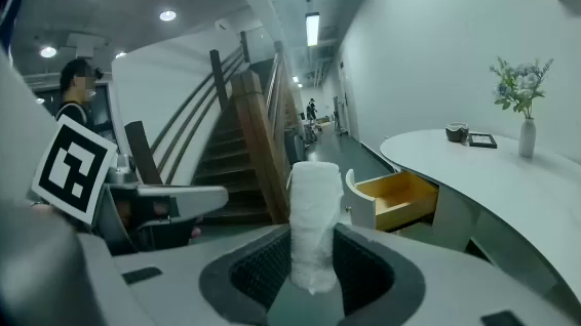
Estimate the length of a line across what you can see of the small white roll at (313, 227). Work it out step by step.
Actual size ≈ 3.1 cm
Endpoints: (289, 227), (334, 227)
Size in the image = 334 − 289 = 45 px
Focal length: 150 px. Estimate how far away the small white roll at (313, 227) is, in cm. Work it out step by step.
Distance = focal length × actual size / size in the image = 150 × 3.1 / 45 = 10.3 cm
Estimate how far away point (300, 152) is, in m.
2.569
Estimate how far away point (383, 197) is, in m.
0.678
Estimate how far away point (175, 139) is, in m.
1.657
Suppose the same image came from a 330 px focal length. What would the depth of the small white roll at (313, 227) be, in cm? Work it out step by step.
Distance = focal length × actual size / size in the image = 330 × 3.1 / 45 = 22.7 cm
